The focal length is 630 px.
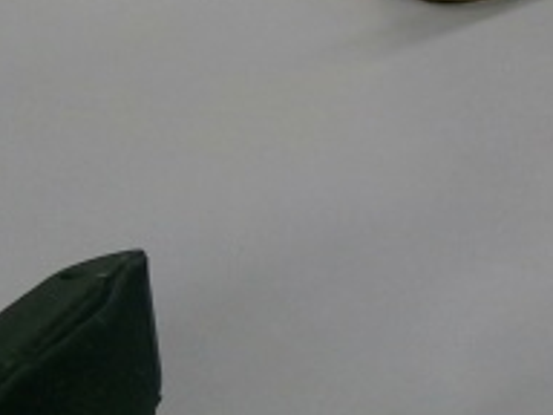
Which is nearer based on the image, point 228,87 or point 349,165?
point 349,165

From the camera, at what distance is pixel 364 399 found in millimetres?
146

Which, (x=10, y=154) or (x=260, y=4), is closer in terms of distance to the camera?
(x=10, y=154)

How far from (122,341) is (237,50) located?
0.196 metres

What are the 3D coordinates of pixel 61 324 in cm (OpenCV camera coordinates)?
(-2.4, 1.3, 7.6)

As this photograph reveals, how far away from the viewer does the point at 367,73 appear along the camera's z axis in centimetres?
24.5

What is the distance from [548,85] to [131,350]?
0.201 meters

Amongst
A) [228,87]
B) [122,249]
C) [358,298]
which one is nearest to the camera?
[358,298]

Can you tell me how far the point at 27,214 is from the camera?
0.205 meters

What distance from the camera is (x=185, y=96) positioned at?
9.57 inches

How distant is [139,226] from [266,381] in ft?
0.222

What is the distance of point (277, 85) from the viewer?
243 mm

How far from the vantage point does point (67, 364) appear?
0.246ft

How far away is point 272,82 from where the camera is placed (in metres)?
0.246

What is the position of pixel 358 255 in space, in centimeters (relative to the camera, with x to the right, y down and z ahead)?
(2.4, 1.4, 17.9)

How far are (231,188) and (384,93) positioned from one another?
0.235ft

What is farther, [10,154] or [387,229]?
[10,154]

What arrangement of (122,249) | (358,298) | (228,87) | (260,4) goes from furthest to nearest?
1. (260,4)
2. (228,87)
3. (122,249)
4. (358,298)

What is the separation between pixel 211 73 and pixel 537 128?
0.126m

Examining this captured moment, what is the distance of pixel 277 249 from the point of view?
184 millimetres

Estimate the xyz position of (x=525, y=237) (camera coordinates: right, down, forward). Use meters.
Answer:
(0.074, 0.009, 0.176)

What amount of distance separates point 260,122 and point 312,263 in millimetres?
69

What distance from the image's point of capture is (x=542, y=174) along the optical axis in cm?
19.5
